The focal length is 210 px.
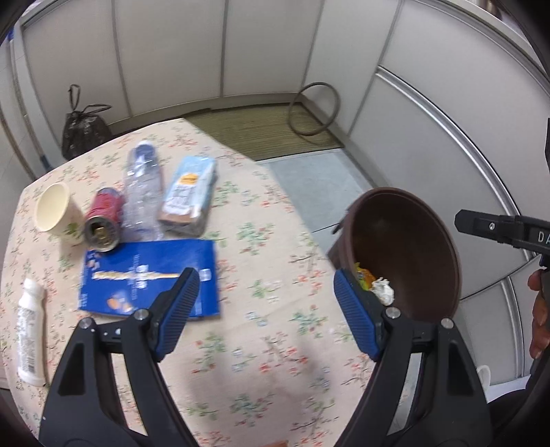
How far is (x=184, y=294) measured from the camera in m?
0.089

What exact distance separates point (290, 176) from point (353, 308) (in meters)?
0.644

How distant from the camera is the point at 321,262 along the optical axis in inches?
10.28

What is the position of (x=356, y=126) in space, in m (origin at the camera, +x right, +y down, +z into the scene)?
(0.338, -0.339, 0.686)

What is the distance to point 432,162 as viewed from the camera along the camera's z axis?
0.440 m

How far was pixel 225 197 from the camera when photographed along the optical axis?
302 millimetres

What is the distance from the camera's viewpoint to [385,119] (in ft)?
1.813

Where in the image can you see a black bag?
(83, 127)

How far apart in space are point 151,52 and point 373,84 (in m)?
0.778

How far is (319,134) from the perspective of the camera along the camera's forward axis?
86.6 centimetres

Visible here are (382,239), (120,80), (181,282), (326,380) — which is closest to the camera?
(181,282)

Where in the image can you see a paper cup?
(55,209)

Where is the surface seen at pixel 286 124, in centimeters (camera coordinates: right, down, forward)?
(9.3, -40.7, 87.1)

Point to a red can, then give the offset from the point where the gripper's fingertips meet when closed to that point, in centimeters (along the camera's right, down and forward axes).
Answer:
(103, 219), offset (-17.8, -3.1, 5.1)

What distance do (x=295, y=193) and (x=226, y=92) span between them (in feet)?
1.796

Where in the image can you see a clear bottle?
[142, 185]

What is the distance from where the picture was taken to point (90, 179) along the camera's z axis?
282 millimetres

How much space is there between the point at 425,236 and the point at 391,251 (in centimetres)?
9.8

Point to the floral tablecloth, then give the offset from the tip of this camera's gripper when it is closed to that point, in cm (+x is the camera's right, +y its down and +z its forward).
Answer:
(262,247), offset (-0.4, 0.3, 13.6)

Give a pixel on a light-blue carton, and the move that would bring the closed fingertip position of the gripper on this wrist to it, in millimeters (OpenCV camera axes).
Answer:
(189, 192), offset (-99, -67, 132)

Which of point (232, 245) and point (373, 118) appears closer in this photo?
point (232, 245)

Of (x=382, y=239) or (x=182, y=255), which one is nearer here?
(x=182, y=255)

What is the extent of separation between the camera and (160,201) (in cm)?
24.8
